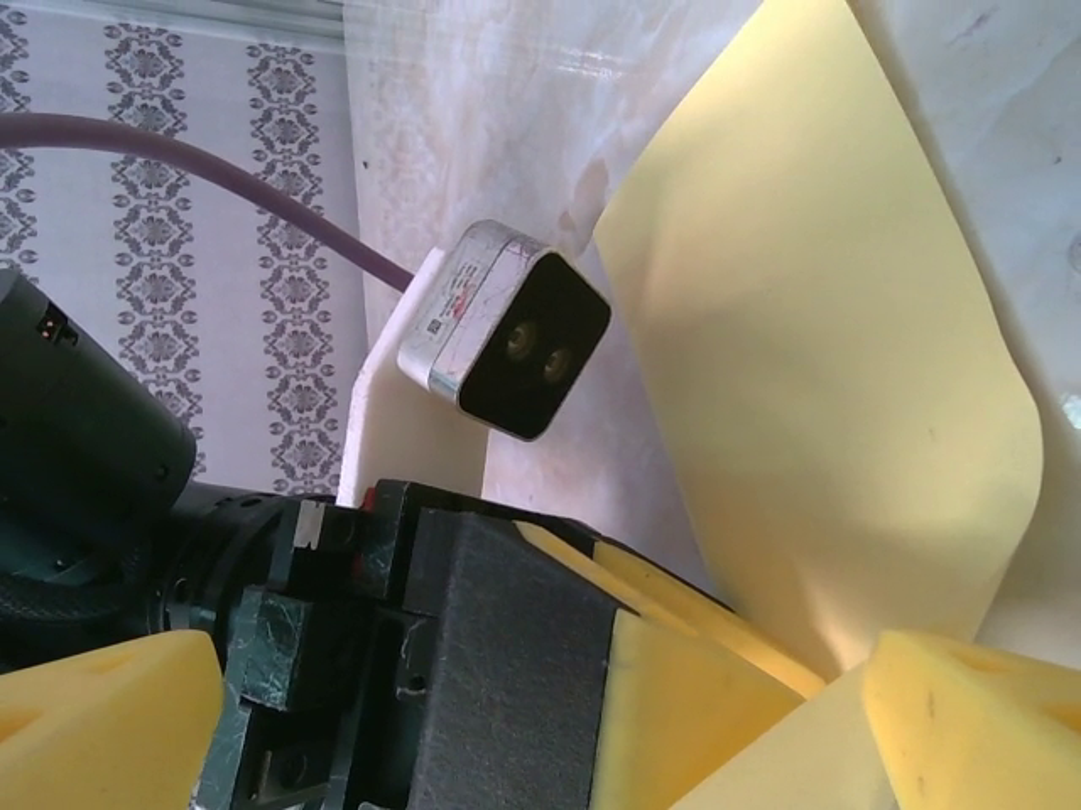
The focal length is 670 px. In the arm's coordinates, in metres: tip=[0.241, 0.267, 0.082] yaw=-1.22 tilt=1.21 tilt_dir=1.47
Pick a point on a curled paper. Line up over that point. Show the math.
Curled paper: pixel (809, 388)
Spot straight below the gripper: (612, 651)
Offset right in the picture ≈ -0.023 m, after correcting for the viewing angle (in raw pixels, the point is right of the landing spot)
Offset up in the picture ≈ 0.038 m
Picture right, in the arm's axes = (cos(yaw), sin(yaw)) = (cos(-1.22), sin(-1.22)) = (0.344, -0.939)
Picture up, in the arm's axes = (-sin(yaw), cos(yaw)) = (0.939, 0.344)
Move = offset right × picture right + offset up × picture up = -0.023 × (0.344, -0.939) + 0.038 × (0.939, 0.344) = (0.028, 0.035) m
Target = tip + move = (0.241, 0.267) + (0.028, 0.035) = (0.269, 0.302) m
Length of the move = √(0.028² + 0.035²) = 0.045 m
Lined up to begin with (within 0.02 m)? 0.045 ≥ 0.02, so no
